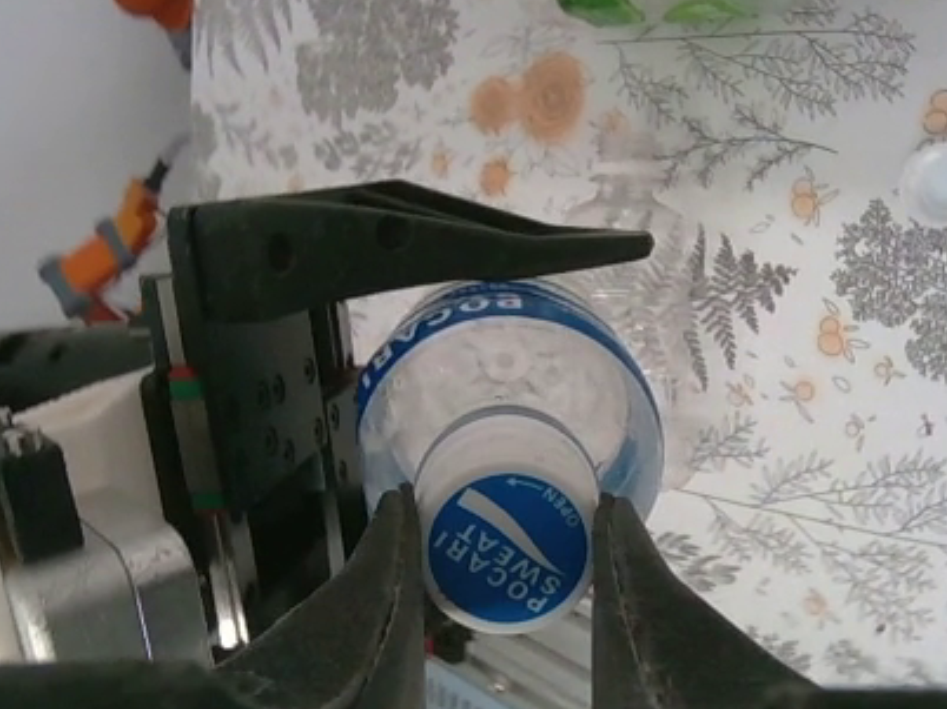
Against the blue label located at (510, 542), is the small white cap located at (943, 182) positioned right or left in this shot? right
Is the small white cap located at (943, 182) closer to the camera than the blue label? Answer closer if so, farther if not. farther
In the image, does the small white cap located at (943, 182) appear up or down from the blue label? up
